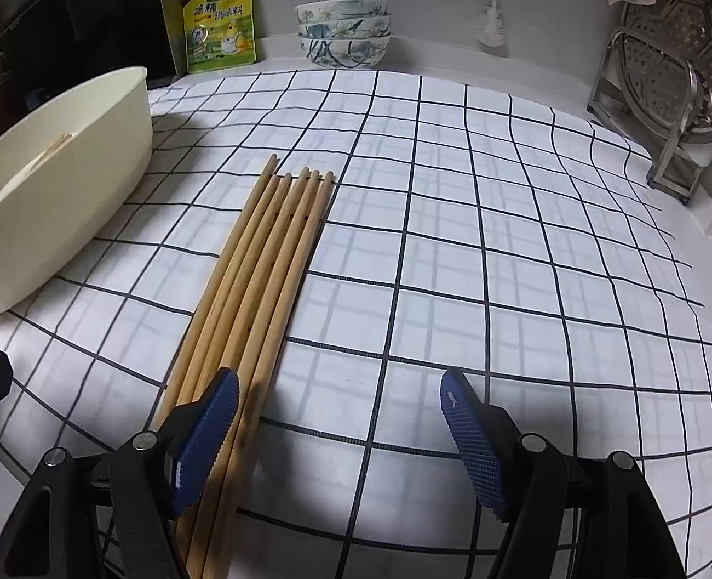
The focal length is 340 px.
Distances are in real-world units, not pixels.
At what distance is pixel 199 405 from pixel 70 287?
0.524 feet

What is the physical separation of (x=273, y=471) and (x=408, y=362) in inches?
2.86

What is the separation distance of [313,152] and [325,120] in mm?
62

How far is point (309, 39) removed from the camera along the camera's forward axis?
312 millimetres

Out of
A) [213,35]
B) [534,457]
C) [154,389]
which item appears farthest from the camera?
[213,35]

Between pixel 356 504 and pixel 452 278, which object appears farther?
pixel 452 278

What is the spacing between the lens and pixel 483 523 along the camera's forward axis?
9.9 cm

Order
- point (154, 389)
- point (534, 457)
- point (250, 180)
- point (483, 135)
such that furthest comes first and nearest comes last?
point (483, 135), point (250, 180), point (154, 389), point (534, 457)

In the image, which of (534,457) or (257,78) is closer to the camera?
(534,457)

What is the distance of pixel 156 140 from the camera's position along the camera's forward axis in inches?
10.62

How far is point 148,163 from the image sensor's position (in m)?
0.243

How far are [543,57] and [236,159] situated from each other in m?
0.469

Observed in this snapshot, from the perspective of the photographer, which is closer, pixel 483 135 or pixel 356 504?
pixel 356 504

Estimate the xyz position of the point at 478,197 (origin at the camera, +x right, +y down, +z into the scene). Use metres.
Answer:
(0.084, -0.063, 0.214)

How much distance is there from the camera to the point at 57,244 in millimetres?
147

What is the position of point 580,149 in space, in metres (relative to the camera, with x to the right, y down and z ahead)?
(0.232, -0.142, 0.267)

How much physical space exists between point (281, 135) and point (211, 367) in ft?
0.685

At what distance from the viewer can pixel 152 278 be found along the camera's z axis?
0.164 meters

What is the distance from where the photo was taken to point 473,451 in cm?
8.2

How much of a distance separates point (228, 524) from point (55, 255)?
189mm

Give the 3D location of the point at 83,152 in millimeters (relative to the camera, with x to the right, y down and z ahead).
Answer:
(-158, -82, 137)

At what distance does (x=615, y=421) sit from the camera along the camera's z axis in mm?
120

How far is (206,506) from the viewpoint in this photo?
3.88 inches
